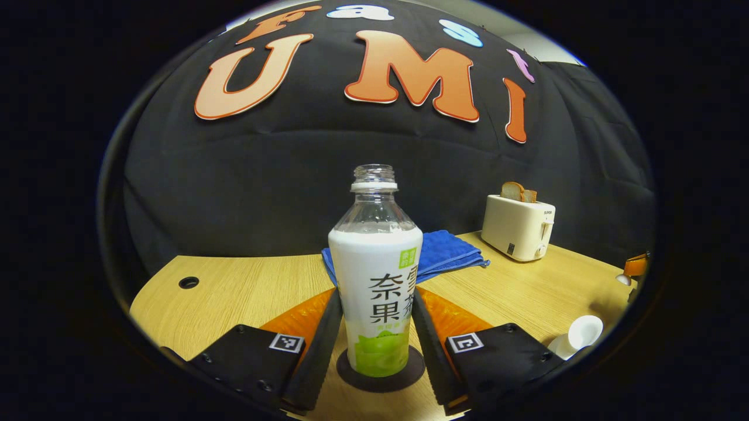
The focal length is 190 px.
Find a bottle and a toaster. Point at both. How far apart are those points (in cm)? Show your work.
Bottle: at (375, 237), depth ~ 9.4 cm
Toaster: at (518, 221), depth ~ 36.6 cm
Gap in the image plane ~ 36.3 cm
Depth gap = 36.6 - 9.4 = 27.2 cm
Total distance = sqrt(gap in the image plane**2 + depth gap**2) = sqrt(36.3**2 + 27.2**2) = 45.4 cm
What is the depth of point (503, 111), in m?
0.452
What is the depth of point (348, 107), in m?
0.343
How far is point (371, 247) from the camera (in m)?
0.093
